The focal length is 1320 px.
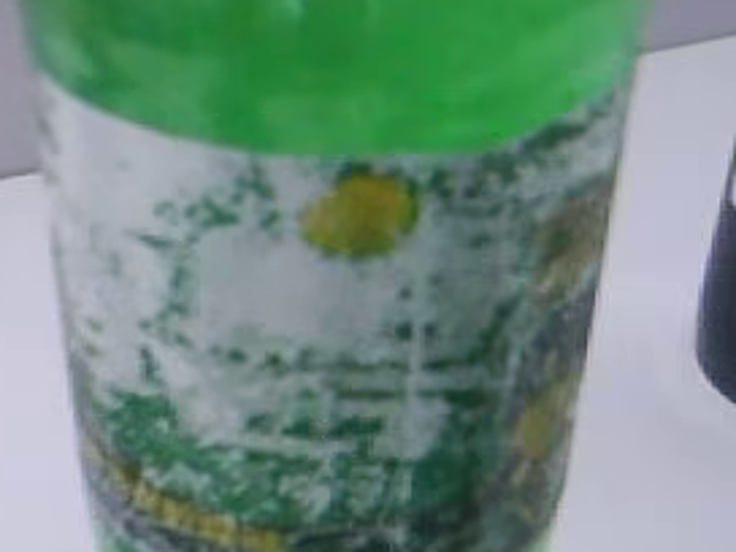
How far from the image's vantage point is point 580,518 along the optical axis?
0.295 meters

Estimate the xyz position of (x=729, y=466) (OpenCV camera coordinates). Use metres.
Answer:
(0.083, 0.044, 0.313)

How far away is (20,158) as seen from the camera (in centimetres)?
42.8

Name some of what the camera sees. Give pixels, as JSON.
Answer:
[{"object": "sprite bottle", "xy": [334, 399]}]

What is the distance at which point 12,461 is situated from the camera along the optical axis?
312mm

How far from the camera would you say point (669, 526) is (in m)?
0.294

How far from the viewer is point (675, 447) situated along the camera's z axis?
1.043ft

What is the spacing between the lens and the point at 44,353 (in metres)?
0.348

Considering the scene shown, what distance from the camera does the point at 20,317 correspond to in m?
0.361

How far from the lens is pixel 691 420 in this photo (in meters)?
0.326
